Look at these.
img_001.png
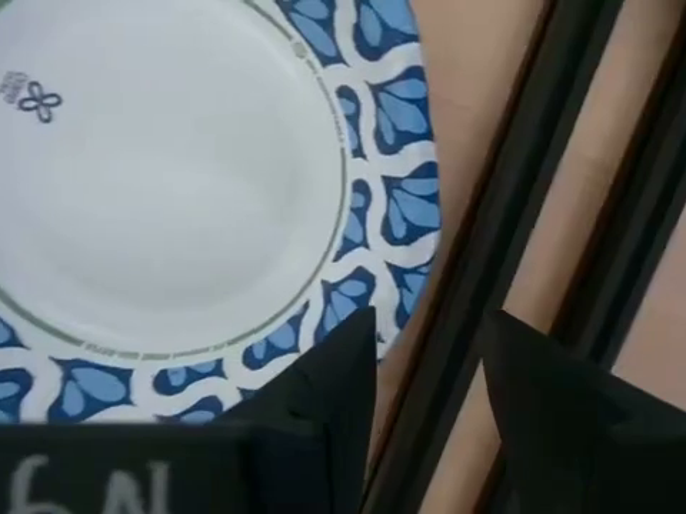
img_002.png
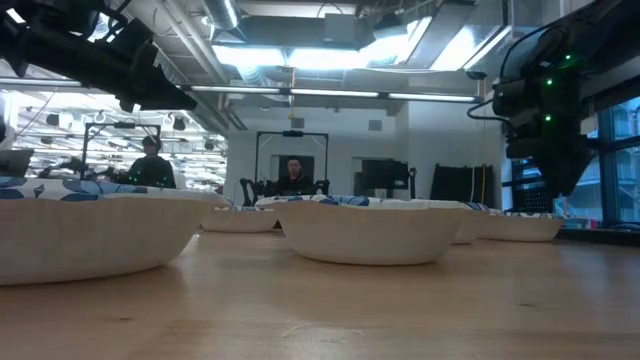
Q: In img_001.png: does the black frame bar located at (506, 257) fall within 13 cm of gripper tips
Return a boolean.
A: True
